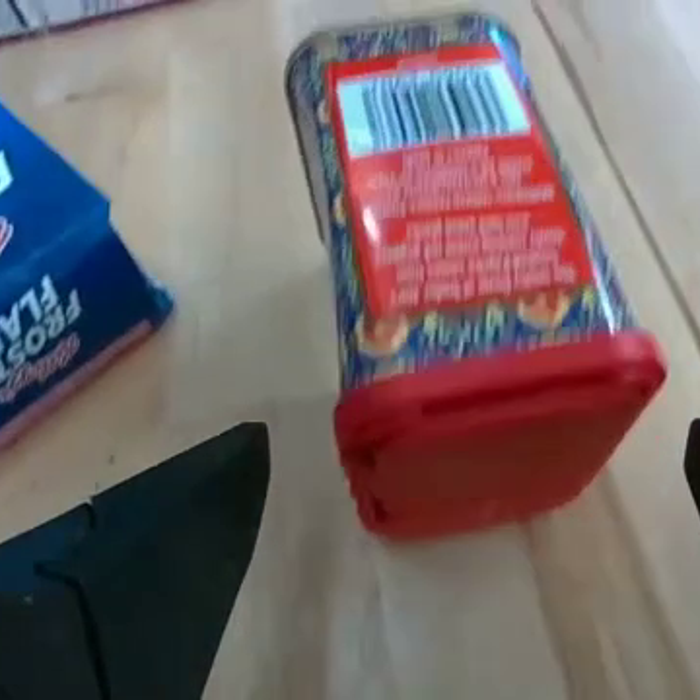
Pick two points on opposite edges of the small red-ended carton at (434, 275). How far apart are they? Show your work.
Physical size ≈ 3.9 cm
Opposite edges: (335, 289), (603, 252)
Size in pixels = sqrt((603 - 335)^2 + (289 - 252)^2) = 271 px
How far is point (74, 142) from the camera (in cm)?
19.6
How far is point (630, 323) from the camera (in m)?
0.088
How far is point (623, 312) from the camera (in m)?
0.088
